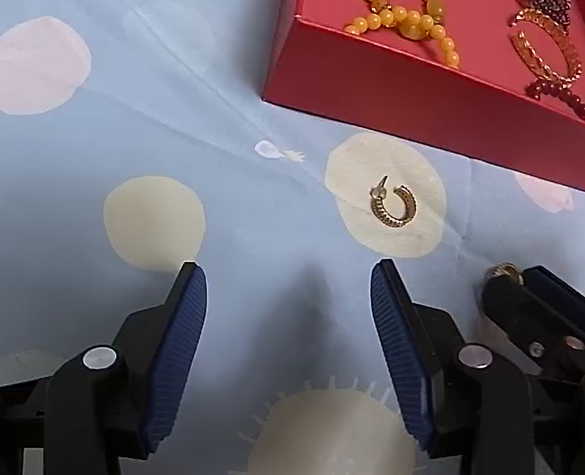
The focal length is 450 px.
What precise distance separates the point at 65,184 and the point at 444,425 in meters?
0.13

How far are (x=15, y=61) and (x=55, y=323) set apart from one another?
4.02 inches

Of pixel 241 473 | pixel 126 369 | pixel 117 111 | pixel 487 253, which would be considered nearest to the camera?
pixel 126 369

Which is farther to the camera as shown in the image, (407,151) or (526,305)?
(407,151)

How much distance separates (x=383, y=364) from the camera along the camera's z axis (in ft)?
0.51

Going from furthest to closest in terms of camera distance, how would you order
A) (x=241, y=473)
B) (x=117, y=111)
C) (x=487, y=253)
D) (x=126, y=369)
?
(x=487, y=253), (x=117, y=111), (x=241, y=473), (x=126, y=369)

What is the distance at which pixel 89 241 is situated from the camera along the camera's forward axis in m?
0.14

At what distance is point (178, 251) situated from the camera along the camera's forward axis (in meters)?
0.14

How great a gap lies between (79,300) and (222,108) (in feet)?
0.28

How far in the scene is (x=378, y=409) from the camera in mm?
149

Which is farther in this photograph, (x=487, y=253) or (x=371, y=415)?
(x=487, y=253)

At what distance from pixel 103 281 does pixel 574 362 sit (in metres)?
0.14

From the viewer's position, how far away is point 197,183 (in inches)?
6.03

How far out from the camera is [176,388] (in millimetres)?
95

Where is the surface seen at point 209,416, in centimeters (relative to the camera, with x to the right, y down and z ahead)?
(-2.6, 5.7, 13.4)

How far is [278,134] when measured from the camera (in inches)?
6.59

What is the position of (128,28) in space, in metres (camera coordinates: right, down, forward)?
(-0.068, -0.083, 0.161)

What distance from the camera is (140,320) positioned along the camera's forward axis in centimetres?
9.8

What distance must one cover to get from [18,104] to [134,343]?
109 millimetres

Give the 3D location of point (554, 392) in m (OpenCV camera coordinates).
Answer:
(0.054, 0.035, 0.080)

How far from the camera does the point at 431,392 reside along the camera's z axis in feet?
0.26

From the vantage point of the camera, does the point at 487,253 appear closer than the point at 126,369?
No

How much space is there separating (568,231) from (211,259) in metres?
0.17
